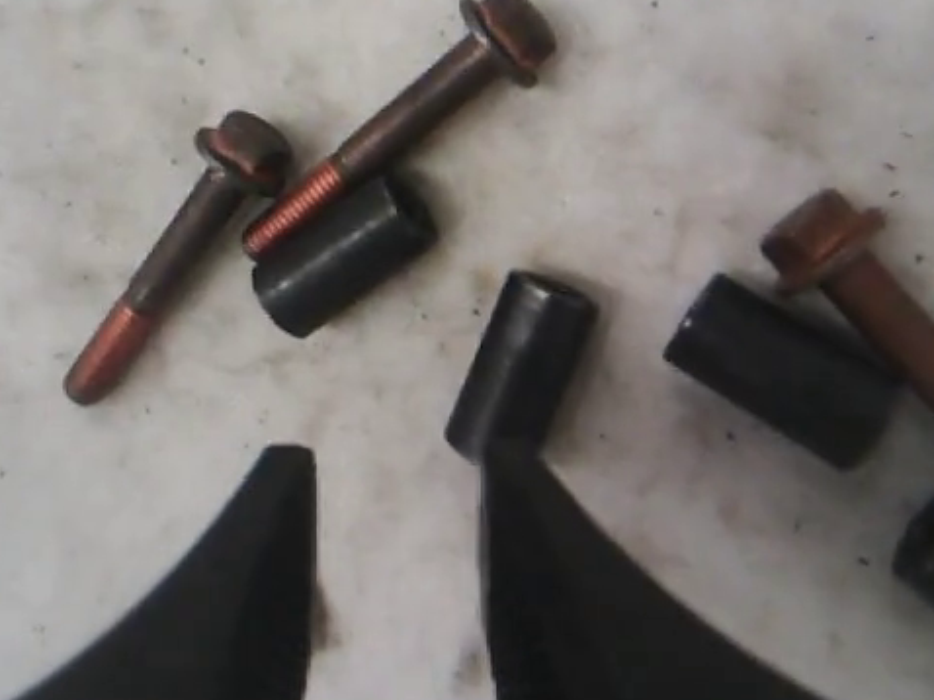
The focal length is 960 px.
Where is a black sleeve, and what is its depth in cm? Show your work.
Location: (518, 364)
Opposite edges: (476, 355), (564, 391)
Apparent size = sqrt((564 - 476)^2 + (391 - 355)^2) = 95 px
True size: about 1.7 cm
Depth = focal length * true size / apparent size = 960 * 1.7 / 95 = 17.2 cm
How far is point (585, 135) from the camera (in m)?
0.177
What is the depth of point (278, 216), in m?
0.189
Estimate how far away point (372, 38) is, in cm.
19.0
